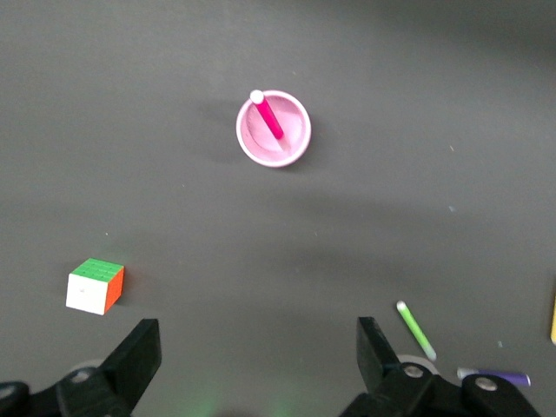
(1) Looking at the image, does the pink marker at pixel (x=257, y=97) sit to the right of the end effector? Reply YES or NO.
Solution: NO
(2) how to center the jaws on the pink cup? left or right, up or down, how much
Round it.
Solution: The sideways and vertical offset from the gripper's axis to the pink cup is 3 cm to the right and 16 cm up.
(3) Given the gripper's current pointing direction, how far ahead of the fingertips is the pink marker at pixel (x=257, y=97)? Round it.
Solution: Counting only the direction the gripper points, the pink marker at pixel (x=257, y=97) is ahead of the jaw tips by 23 cm.
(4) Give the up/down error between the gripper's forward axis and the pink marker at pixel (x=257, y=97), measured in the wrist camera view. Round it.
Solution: From the hand camera's perspective, the pink marker at pixel (x=257, y=97) is offset from the gripper centerline by 17 cm up.
